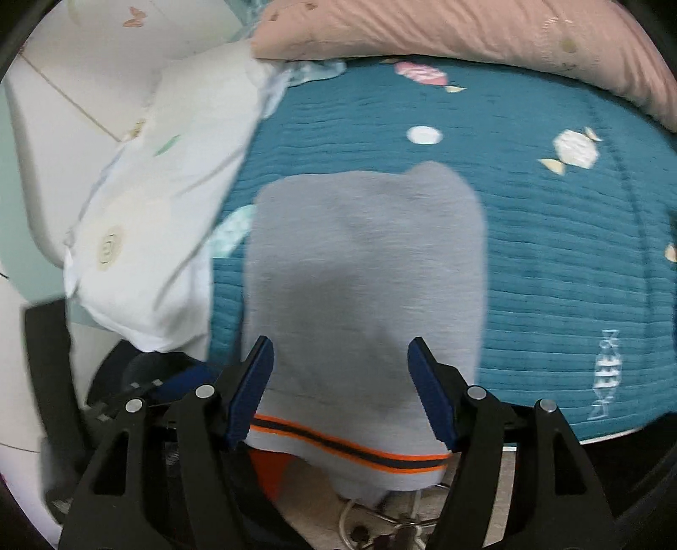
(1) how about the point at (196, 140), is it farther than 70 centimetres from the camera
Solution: No
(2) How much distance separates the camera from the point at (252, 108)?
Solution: 34.0 centimetres
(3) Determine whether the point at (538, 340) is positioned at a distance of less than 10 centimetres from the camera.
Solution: No
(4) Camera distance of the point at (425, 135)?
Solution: 28.6 centimetres
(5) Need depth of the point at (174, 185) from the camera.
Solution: 30.1 centimetres
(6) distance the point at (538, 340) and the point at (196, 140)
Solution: 50.6 centimetres
